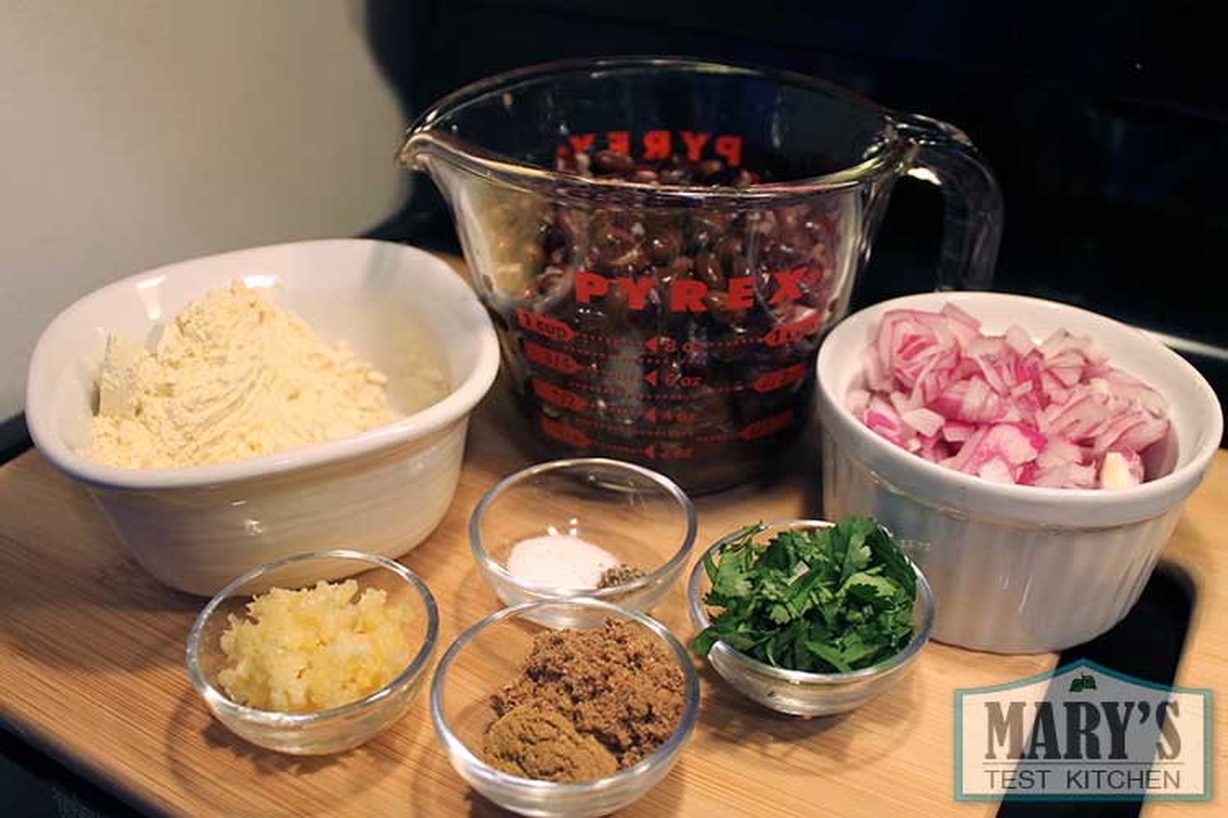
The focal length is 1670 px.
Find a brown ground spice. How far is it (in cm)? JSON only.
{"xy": [604, 686], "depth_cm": 37.0}
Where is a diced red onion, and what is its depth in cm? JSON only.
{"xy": [1007, 401], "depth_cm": 40.5}
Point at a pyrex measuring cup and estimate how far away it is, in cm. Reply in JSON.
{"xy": [680, 244], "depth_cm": 40.3}
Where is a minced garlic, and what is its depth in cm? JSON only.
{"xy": [315, 648], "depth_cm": 37.7}
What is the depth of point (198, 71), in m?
0.49
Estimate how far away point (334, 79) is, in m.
0.54
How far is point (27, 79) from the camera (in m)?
0.44
